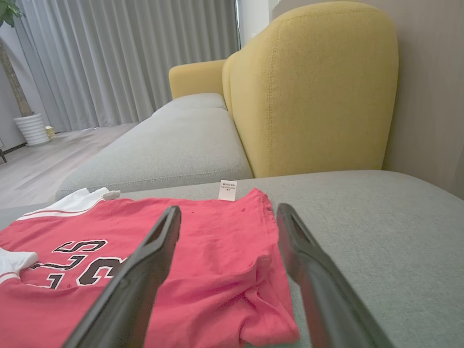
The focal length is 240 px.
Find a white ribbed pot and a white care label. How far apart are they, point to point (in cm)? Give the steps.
White ribbed pot: pixel (30, 124), depth ≈ 286.0 cm
White care label: pixel (224, 190), depth ≈ 36.7 cm
Difference in the image plane ≈ 253.8 cm
Depth difference = 286.0 - 36.7 = 249.3 cm
Distance = √(difference in the image plane² + depth difference²) = √(253.8² + 249.3²) = 355.8 cm
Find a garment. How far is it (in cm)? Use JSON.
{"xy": [0, 301], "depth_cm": 22.4}
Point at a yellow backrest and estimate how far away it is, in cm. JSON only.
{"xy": [310, 76], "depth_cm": 47.9}
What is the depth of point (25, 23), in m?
3.002
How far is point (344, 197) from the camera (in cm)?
35.6
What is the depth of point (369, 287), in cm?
21.4
